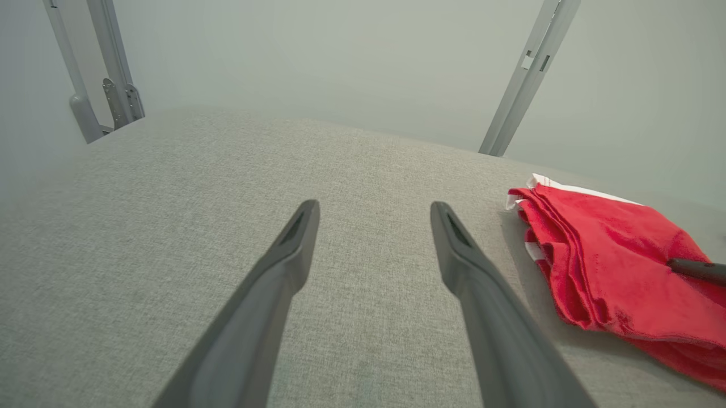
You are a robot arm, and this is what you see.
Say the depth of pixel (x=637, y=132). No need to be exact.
26 in.
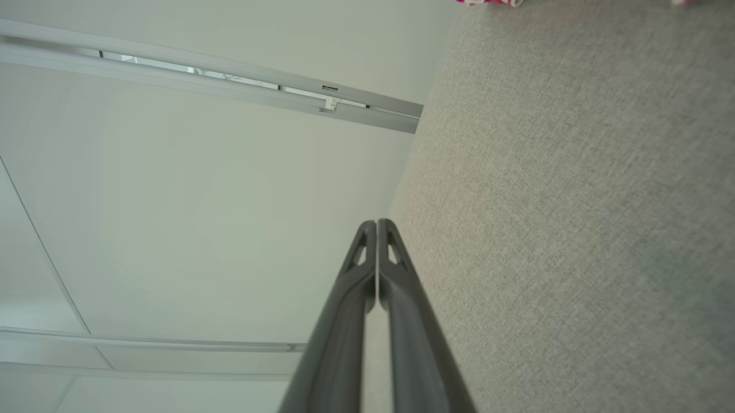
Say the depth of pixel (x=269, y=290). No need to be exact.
38 in.
